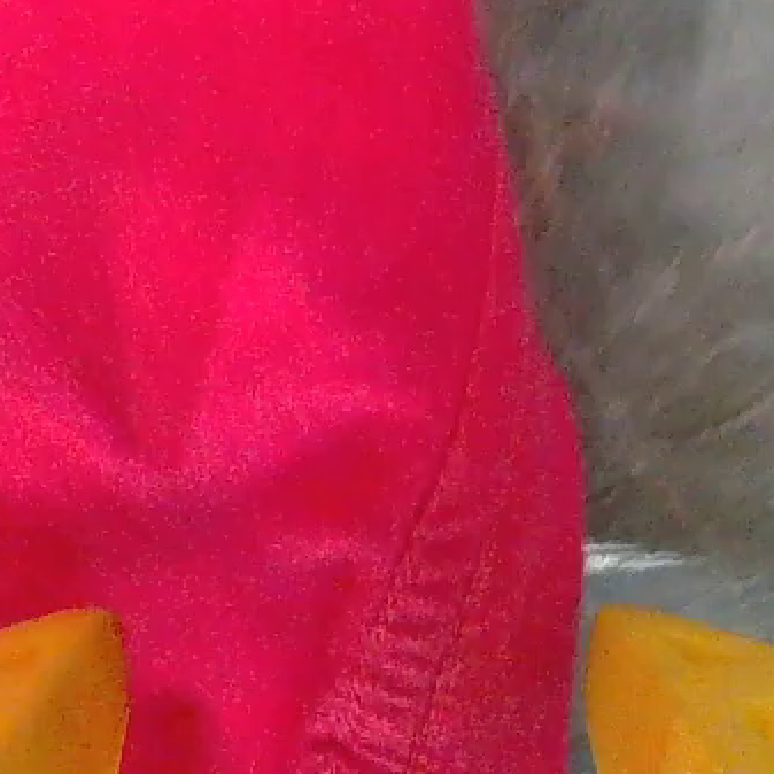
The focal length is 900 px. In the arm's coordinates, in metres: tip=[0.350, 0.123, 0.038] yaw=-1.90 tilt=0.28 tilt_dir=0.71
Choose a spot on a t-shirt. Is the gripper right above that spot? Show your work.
T-shirt: at (67, 182)
Where the gripper would land: (384, 572)
Offset right in the image ≈ -0.038 m
Offset up in the image ≈ 0.045 m
Image right, in the arm's axes = (cos(yaw), sin(yaw)) = (cos(-1.90), sin(-1.90)) = (-0.323, -0.946)
Image up, in the arm's axes = (-sin(yaw), cos(yaw)) = (0.946, -0.323)
Move = offset right * image right + offset up * image up = -0.038 * (-0.323, -0.946) + 0.045 * (0.946, -0.323) = (0.055, 0.021) m
Goal = tip + move = (0.350, 0.123) + (0.055, 0.021) = (0.405, 0.144) m
Distance to move = sqrt(0.055^2 + 0.021^2) = 0.059 m
Lined up (within 0.02 m)? 0.059 >= 0.02, so no
